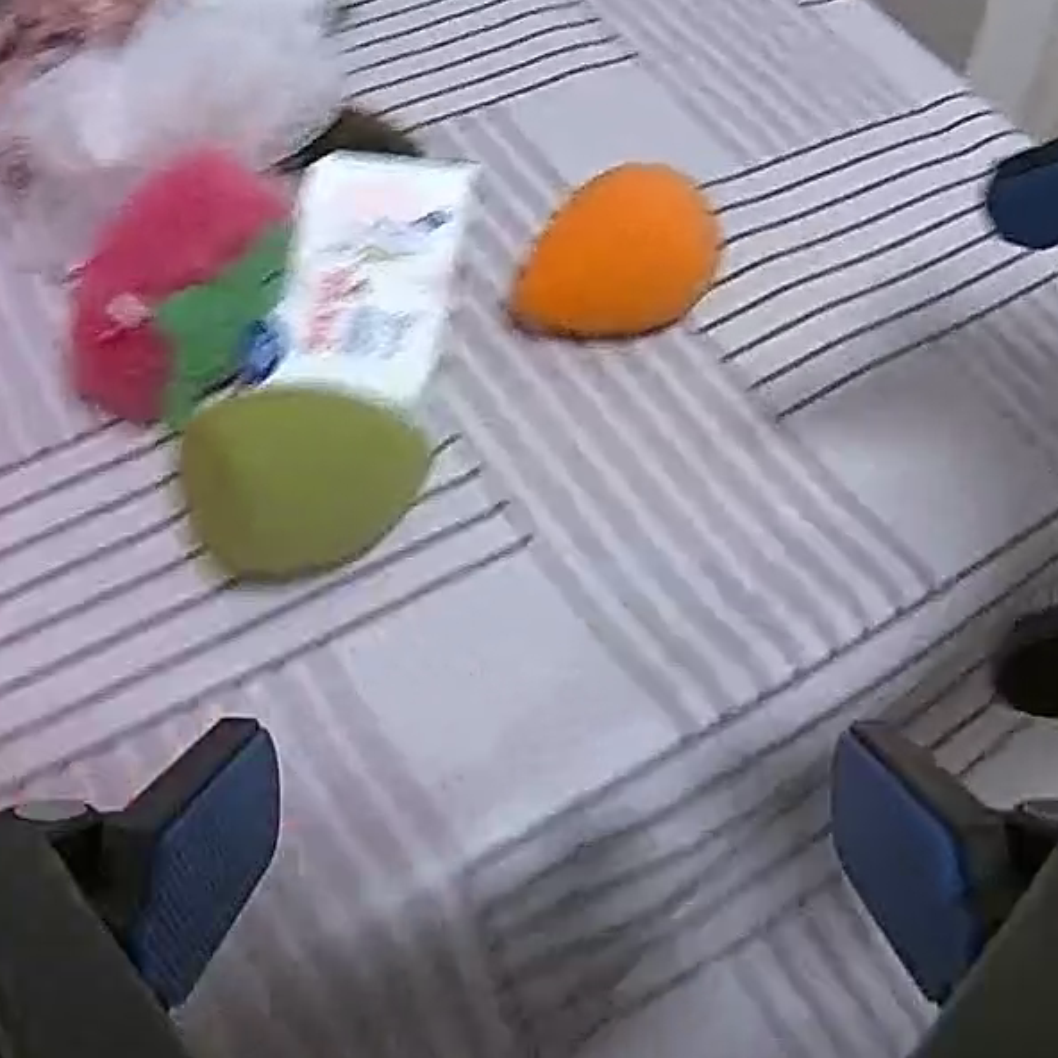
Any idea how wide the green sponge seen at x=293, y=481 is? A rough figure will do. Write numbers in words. Fifty millimetres
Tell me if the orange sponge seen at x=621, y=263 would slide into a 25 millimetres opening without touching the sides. No
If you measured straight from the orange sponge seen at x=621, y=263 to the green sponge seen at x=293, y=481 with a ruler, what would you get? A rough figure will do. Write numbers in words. One hundred one millimetres
